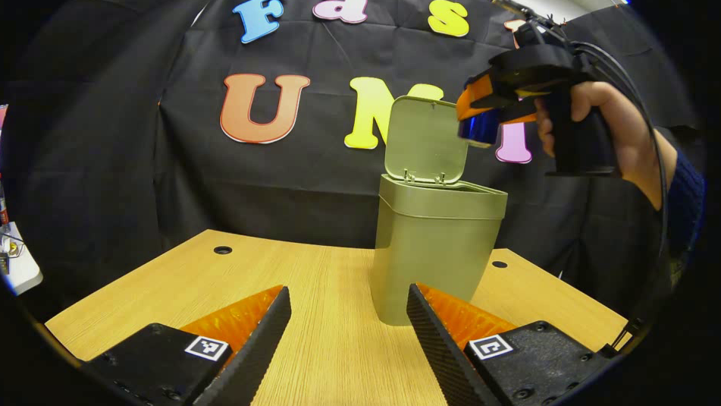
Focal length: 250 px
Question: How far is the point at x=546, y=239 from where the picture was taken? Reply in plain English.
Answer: Somewhere near 75.0 cm.

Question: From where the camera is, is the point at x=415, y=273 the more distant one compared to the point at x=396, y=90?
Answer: No.

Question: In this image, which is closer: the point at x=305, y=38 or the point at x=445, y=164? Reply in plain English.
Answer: the point at x=445, y=164

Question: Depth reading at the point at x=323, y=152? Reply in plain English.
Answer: That's 70.9 cm.

